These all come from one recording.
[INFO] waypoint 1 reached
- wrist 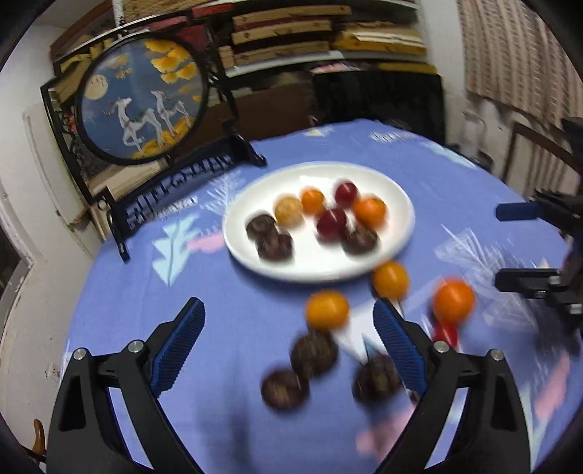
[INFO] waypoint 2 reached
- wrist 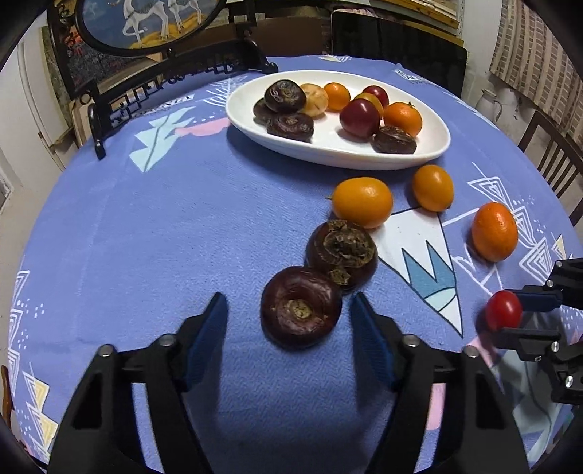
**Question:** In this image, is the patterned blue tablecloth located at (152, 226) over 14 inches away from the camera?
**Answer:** no

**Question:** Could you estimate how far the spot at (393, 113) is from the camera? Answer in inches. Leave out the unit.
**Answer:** 7.4

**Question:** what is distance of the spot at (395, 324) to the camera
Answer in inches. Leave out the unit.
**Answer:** 3.3

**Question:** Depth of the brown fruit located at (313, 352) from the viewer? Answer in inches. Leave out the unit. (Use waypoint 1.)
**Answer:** 6.4

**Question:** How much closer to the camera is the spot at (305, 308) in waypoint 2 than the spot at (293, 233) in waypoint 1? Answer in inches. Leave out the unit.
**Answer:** 7.8

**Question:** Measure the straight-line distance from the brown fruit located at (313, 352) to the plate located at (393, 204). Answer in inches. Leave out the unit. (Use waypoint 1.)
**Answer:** 8.9

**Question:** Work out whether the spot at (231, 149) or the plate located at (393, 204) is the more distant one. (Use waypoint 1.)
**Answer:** spot at (231, 149)

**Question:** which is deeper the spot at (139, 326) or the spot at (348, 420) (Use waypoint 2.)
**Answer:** spot at (139, 326)

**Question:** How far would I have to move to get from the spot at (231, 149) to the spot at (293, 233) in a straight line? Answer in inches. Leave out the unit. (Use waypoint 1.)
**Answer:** 13.5

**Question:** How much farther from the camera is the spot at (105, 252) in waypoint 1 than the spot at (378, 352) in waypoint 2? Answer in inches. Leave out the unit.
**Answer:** 12.4

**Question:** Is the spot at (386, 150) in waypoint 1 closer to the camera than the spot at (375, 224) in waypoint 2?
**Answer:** no

